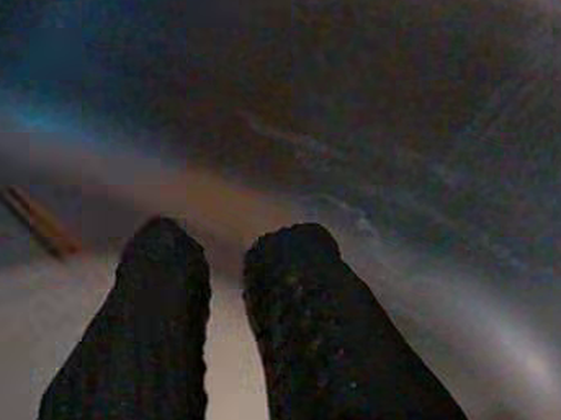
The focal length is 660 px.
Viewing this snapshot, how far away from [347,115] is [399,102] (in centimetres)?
2.5

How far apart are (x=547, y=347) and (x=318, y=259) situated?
0.320 meters

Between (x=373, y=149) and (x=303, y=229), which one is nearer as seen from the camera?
(x=303, y=229)

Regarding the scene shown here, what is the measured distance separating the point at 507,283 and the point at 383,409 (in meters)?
0.330

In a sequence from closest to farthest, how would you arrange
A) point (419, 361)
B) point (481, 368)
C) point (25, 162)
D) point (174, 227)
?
1. point (419, 361)
2. point (174, 227)
3. point (25, 162)
4. point (481, 368)

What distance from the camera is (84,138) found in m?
0.332

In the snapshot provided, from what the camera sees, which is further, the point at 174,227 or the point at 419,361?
the point at 174,227

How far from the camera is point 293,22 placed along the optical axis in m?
0.299

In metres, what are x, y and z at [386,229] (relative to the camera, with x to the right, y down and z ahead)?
(0.057, 0.011, 0.373)

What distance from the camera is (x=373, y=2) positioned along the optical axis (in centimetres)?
29.4

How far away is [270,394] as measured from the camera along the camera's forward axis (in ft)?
0.260

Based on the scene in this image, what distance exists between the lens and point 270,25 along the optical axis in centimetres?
29.9

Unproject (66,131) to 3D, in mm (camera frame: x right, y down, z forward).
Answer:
(-111, -41, 328)

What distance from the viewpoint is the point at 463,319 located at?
1.240ft

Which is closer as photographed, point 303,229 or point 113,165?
point 303,229

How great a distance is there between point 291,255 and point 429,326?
0.984 ft

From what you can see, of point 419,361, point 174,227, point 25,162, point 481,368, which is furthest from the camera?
point 481,368

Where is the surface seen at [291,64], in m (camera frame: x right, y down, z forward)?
(0.004, -0.069, 0.313)

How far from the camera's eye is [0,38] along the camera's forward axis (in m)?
0.288

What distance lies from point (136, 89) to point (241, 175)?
0.242ft

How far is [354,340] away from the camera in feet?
0.235

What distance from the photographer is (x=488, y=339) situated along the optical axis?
37.7cm
